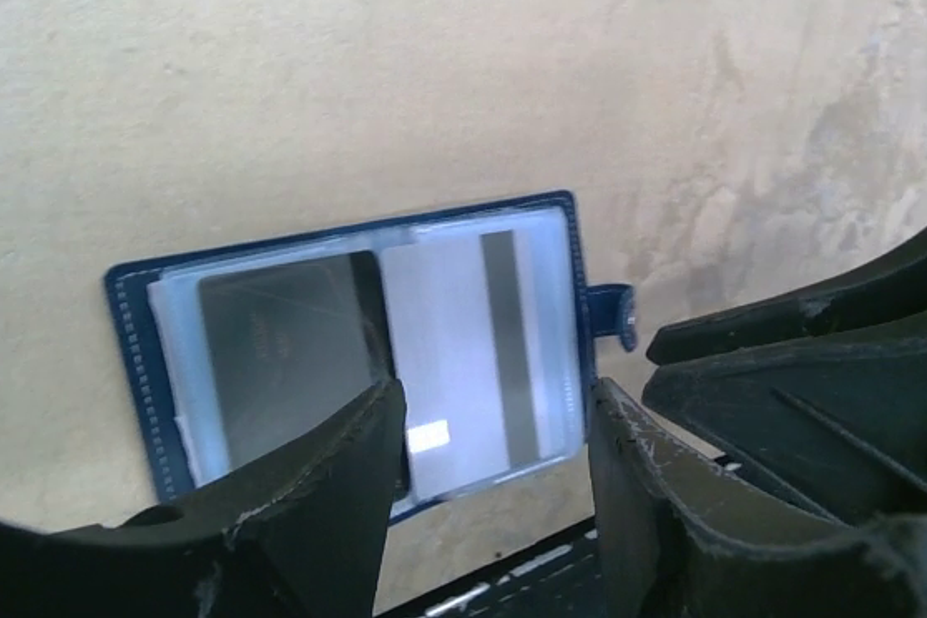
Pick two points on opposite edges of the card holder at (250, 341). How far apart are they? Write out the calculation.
Physical size ≈ 17.4 cm
Edge pixels: (138, 411), (633, 328)
Size in the image = √((633 − 138)² + (411 − 328)²) = 502 px
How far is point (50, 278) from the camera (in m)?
0.165
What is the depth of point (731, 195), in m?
0.314
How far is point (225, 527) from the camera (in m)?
0.066
